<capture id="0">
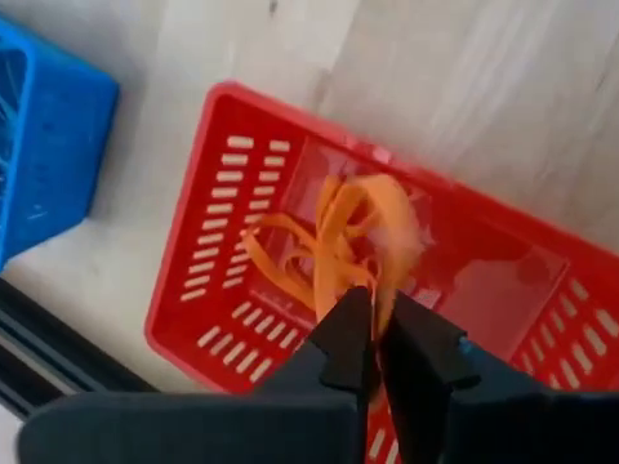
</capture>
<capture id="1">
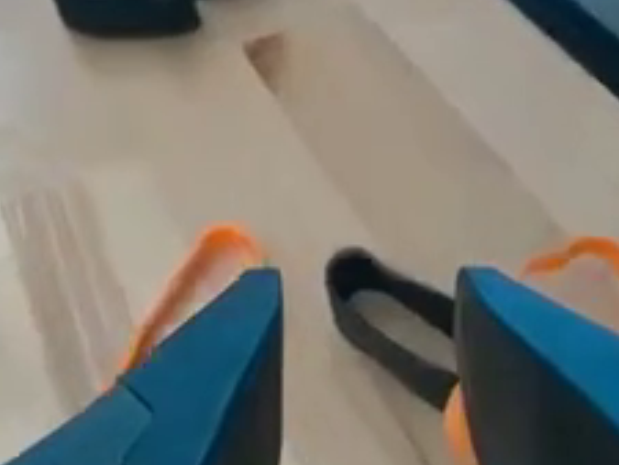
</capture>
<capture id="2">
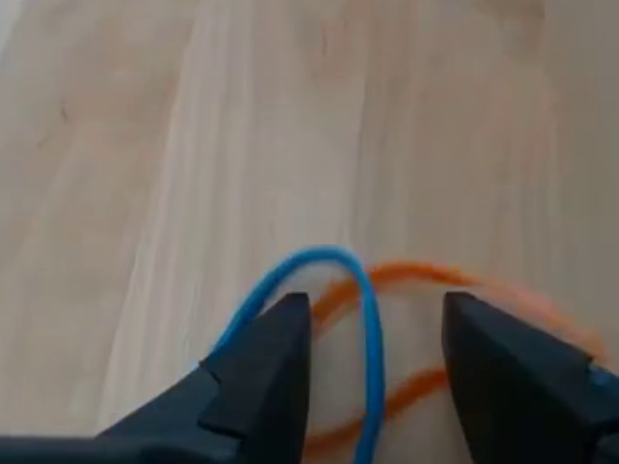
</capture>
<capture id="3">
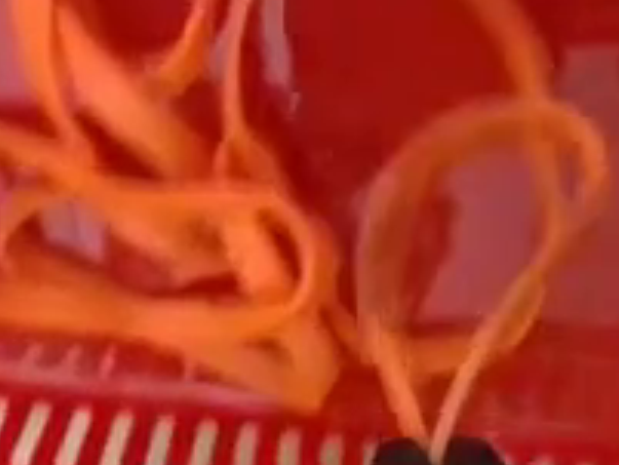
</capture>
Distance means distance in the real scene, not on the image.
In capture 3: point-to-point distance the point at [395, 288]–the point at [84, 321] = 48 millimetres
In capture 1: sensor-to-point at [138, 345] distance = 235 millimetres
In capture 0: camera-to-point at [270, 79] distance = 194 millimetres
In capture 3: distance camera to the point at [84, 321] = 156 millimetres
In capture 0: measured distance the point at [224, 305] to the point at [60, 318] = 156 millimetres
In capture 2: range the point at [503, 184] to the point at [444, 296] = 33 millimetres
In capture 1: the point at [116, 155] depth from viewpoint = 281 millimetres
